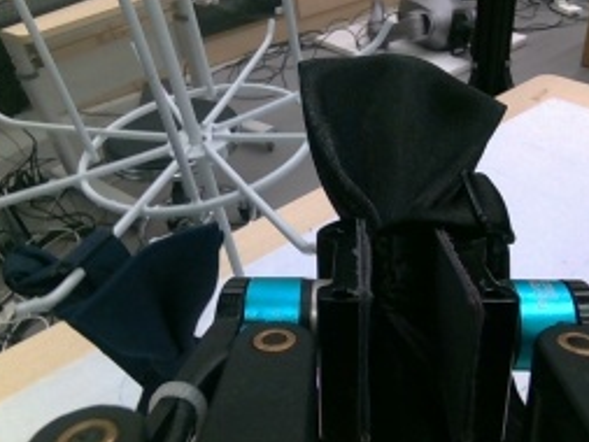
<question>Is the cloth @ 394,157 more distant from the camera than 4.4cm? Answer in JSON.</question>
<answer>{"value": true}</answer>
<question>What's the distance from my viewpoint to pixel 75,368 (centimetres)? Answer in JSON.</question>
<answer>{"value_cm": 39.9}</answer>
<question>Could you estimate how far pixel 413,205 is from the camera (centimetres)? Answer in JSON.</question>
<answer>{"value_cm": 8.8}</answer>
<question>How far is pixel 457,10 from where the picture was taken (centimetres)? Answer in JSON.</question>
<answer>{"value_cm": 229.7}</answer>
